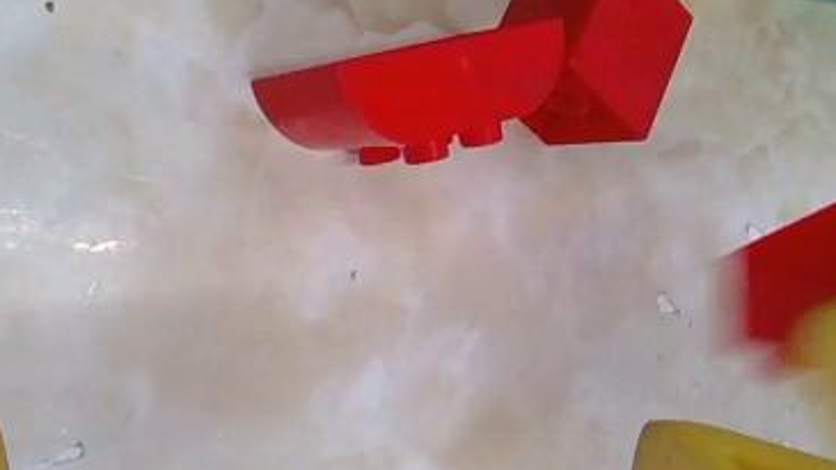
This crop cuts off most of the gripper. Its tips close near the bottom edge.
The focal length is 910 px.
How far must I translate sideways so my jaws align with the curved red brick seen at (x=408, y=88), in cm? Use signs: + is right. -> +1.7
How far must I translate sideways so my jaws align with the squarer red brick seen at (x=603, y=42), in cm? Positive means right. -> +6.6
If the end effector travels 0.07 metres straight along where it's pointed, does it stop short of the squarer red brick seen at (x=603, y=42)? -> yes
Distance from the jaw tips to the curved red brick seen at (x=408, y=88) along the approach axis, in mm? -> 94
